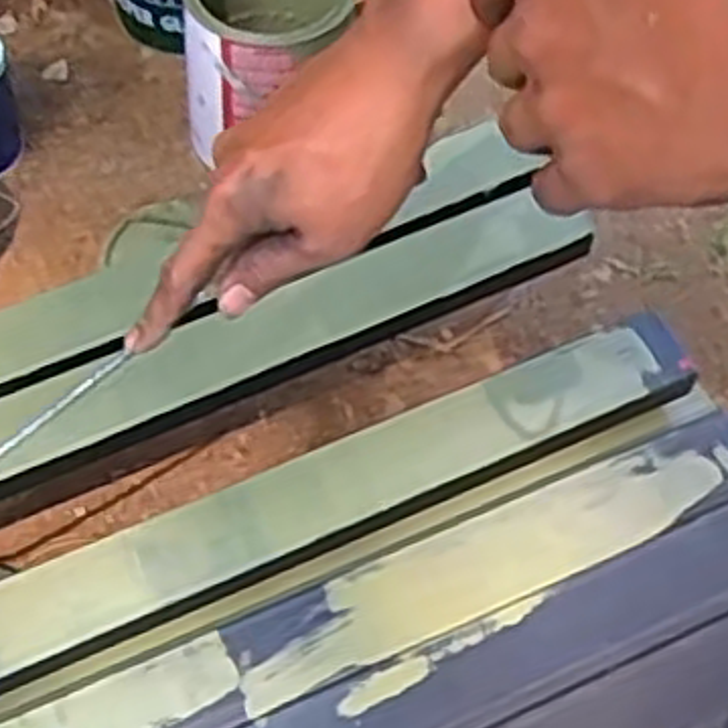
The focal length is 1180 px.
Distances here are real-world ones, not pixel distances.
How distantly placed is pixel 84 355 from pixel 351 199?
0.36 m

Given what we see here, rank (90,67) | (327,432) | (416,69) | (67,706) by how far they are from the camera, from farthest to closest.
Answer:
(90,67) > (327,432) > (67,706) > (416,69)

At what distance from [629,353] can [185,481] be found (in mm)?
432

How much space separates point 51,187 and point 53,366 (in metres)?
0.49

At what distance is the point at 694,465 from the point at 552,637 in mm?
151

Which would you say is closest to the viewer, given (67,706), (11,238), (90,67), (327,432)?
(67,706)

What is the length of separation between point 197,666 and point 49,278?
0.57 meters

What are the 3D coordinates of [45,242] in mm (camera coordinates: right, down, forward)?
(-321, -123, 1173)

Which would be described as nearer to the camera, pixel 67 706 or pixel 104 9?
pixel 67 706

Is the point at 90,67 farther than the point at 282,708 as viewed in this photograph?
Yes

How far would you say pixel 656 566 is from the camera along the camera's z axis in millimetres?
721

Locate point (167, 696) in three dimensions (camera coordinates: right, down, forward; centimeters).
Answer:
(-11.2, 19.0, 66.2)

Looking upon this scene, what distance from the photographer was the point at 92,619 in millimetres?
687

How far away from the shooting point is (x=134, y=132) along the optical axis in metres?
1.27

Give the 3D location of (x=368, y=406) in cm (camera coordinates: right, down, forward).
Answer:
(0.3, 3.9, 109.4)

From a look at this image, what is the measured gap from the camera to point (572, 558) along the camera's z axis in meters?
0.72

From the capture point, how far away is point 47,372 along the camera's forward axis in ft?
2.56

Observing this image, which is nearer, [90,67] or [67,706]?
[67,706]

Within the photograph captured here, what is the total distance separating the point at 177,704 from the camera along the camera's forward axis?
2.168 ft

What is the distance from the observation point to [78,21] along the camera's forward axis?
1.36 metres

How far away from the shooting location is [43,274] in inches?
44.86

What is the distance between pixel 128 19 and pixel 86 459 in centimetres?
73.2

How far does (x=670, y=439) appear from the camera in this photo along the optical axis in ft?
2.52
